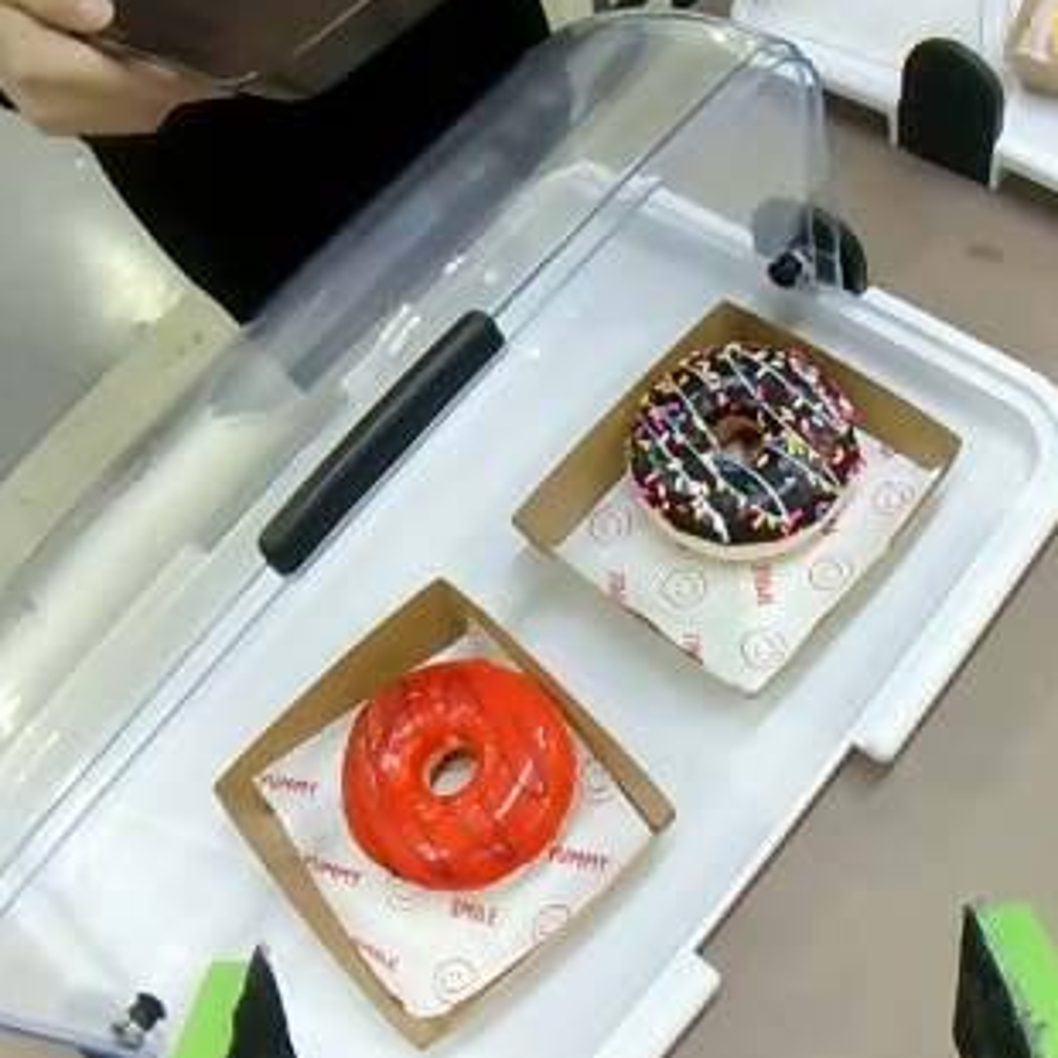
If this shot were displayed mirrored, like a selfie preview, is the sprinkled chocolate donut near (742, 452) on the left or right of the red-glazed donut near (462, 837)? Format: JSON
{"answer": "left"}
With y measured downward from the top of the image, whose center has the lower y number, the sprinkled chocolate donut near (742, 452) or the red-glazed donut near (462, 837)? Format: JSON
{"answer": "the sprinkled chocolate donut"}
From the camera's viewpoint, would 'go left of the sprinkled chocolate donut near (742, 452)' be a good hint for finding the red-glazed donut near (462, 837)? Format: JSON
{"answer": "yes"}
